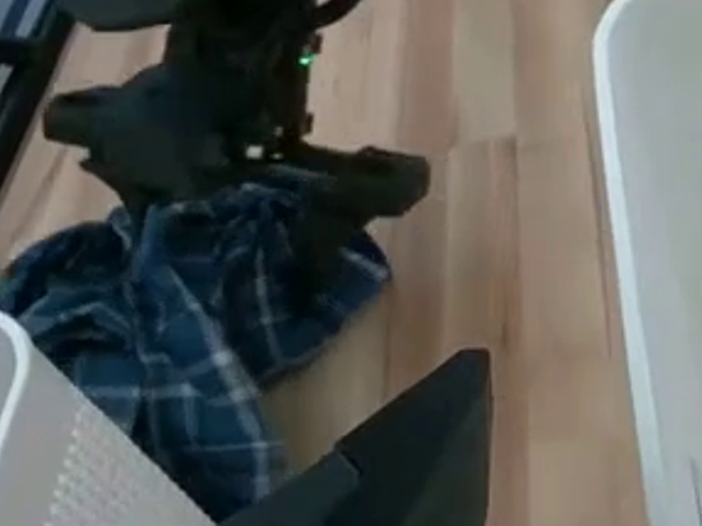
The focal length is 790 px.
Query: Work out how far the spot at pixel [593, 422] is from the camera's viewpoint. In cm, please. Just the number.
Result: 35.9
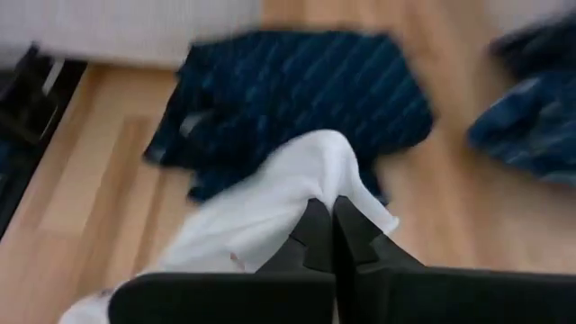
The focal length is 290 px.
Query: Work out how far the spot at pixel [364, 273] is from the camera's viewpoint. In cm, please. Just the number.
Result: 5.9
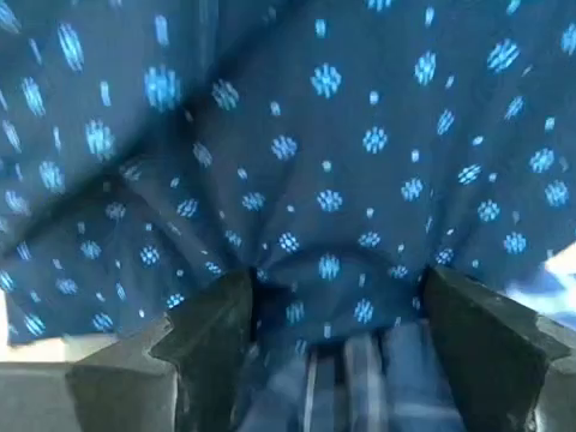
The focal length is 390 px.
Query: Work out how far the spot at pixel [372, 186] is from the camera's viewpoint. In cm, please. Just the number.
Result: 8.7
